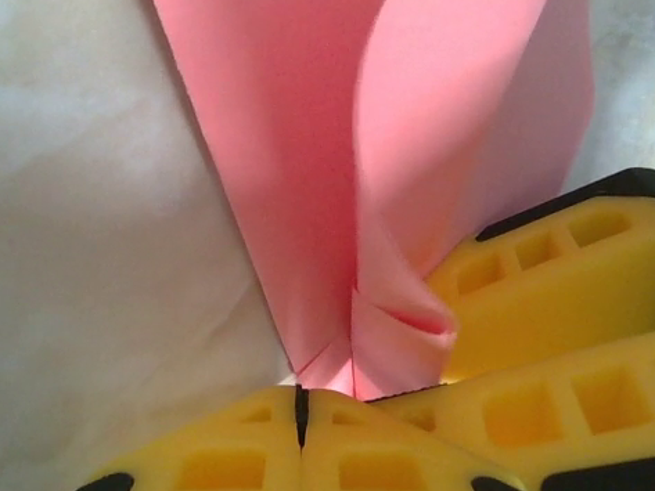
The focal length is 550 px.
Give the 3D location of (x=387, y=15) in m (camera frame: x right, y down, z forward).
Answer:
(0.010, -0.037, 0.086)

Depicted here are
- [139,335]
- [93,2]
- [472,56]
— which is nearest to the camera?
[93,2]

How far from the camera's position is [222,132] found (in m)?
0.074

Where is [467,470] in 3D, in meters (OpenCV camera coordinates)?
(0.016, 0.027, 0.066)

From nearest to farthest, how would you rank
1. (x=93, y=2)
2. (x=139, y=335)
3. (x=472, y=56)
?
(x=93, y=2)
(x=139, y=335)
(x=472, y=56)

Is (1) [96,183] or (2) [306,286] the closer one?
(1) [96,183]

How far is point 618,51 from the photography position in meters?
0.138

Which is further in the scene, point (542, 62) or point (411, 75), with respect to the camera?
point (542, 62)

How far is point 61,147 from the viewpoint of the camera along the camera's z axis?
63 mm

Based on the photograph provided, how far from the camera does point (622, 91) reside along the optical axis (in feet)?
0.480

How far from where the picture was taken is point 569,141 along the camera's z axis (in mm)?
138

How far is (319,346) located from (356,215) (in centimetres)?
2.7

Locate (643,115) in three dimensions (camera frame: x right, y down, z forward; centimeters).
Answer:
(9.1, -3.8, 15.9)

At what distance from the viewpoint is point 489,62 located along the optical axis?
0.347 ft

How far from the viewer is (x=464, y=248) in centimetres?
12.0

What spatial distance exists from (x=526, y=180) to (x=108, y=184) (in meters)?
0.098

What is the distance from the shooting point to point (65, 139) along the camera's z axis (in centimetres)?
6.3

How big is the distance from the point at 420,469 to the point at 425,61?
6.6cm

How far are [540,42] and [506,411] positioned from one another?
7.6 cm

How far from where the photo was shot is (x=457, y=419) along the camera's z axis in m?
0.083

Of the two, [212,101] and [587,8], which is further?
[587,8]

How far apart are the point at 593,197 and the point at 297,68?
7.1 cm

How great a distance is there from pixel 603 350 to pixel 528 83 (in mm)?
61
